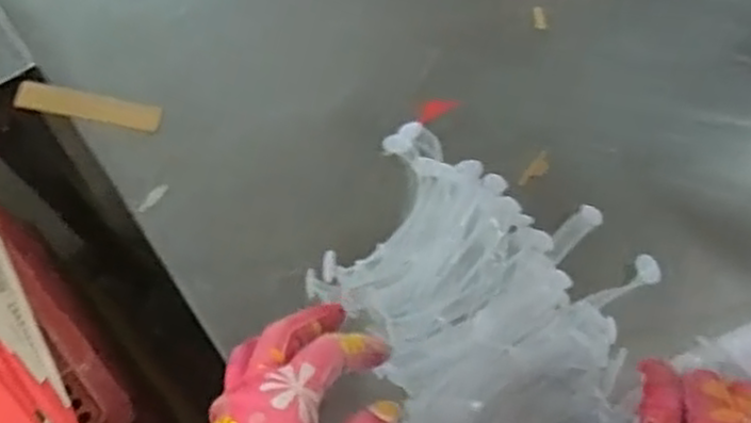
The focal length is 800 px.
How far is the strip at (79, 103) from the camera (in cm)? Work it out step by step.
Opposite edges: (16, 92), (161, 120)
Real size ≈ 11.3 cm
Size in the image = √((161 - 16)² + (120 - 92)²) = 148 px
Distance = focal length · real size / size in the image = 800 · 11.3 / 148 = 61.1 cm
